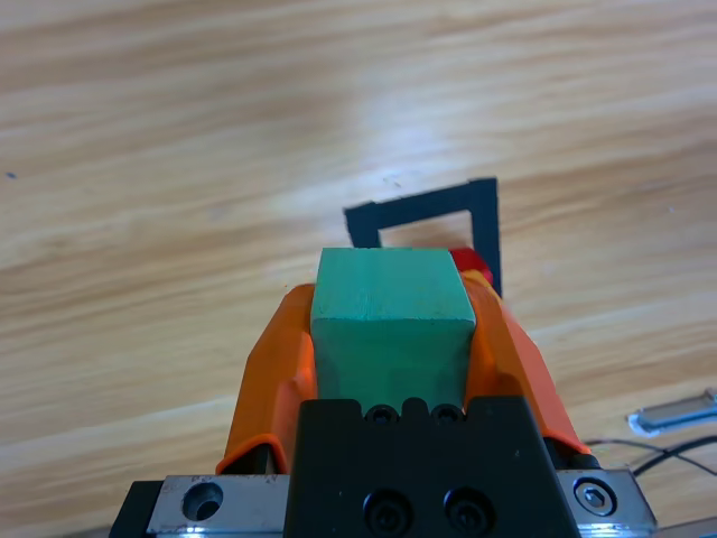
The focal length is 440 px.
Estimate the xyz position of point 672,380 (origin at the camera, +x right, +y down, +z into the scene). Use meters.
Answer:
(0.278, 0.095, 0.385)

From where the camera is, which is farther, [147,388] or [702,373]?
[702,373]

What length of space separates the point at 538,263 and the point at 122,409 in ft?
1.097

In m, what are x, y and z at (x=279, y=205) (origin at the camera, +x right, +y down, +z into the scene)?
(-0.050, -0.043, 0.283)

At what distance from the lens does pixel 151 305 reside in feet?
0.999

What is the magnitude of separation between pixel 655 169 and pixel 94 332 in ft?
1.328

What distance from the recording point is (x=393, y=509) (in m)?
0.065

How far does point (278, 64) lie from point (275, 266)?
0.126m

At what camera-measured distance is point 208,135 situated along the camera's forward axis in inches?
10.24

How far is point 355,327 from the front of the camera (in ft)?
0.362

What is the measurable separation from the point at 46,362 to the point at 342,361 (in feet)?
0.988

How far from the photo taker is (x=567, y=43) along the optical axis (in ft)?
0.843

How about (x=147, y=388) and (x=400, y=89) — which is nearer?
(x=400, y=89)

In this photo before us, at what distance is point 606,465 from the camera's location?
0.425 metres

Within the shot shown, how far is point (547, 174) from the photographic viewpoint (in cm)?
29.1

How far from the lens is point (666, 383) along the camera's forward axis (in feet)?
1.264

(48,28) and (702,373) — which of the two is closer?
(48,28)

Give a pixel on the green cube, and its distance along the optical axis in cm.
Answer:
(391,306), 11.3 cm
